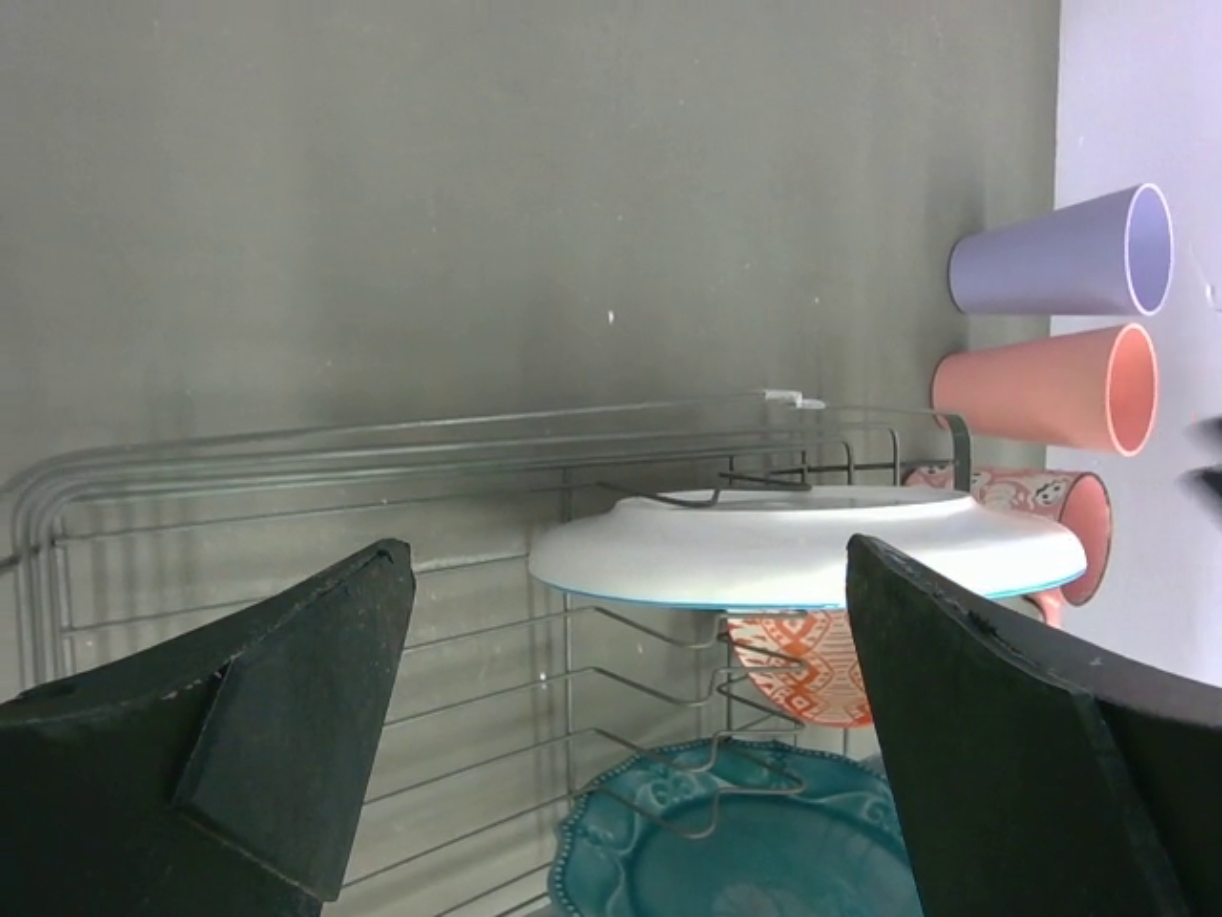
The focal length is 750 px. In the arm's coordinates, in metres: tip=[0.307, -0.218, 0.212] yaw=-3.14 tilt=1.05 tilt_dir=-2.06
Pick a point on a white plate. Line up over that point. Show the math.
White plate: at (802, 545)
Where the gripper would land: (328, 509)
Offset right in the image: about 0.079 m
Offset up in the image: about -0.005 m
Image right, in the arm's axes = (cos(yaw), sin(yaw)) = (cos(-3.14), sin(-3.14)) = (-1.000, -0.002)
Image up, in the arm's axes = (-sin(yaw), cos(yaw)) = (0.002, -1.000)
Move = offset right * image right + offset up * image up = 0.079 * (-1.000, -0.002) + (-0.005) * (0.002, -1.000) = (-0.079, 0.005) m
New position = tip + move = (0.307, -0.218) + (-0.079, 0.005) = (0.228, -0.213) m
Distance to move = sqrt((-0.079)^2 + 0.005^2) = 0.079 m
Lined up before moving (within 0.02 m)? 0.079 >= 0.02, so no
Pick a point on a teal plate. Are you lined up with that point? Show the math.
Teal plate: at (736, 851)
Where the gripper would land: (328, 509)
Offset right in the image: about 0.171 m
Offset up in the image: about -0.168 m
Image right, in the arm's axes = (cos(yaw), sin(yaw)) = (cos(-3.14), sin(-3.14)) = (-1.000, -0.002)
Image up, in the arm's axes = (-sin(yaw), cos(yaw)) = (0.002, -1.000)
Move = offset right * image right + offset up * image up = 0.171 * (-1.000, -0.002) + (-0.168) * (0.002, -1.000) = (-0.171, 0.168) m
New position = tip + move = (0.307, -0.218) + (-0.171, 0.168) = (0.136, -0.050) m
Distance to move = sqrt((-0.171)^2 + 0.168^2) = 0.240 m
Lined up (within 0.02 m)? 0.240 >= 0.02, so no
